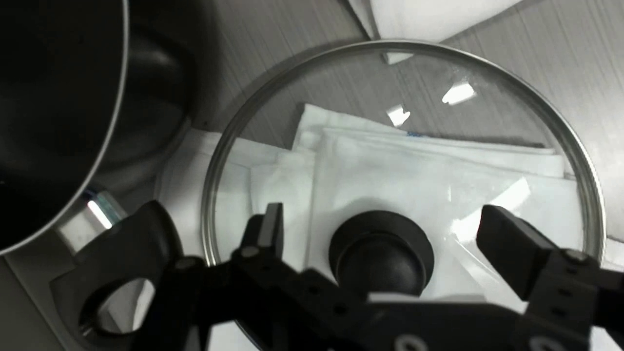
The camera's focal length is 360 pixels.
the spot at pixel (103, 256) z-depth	16.2cm.
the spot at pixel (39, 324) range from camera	26.6cm.
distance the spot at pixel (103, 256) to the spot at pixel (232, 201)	10.6cm.
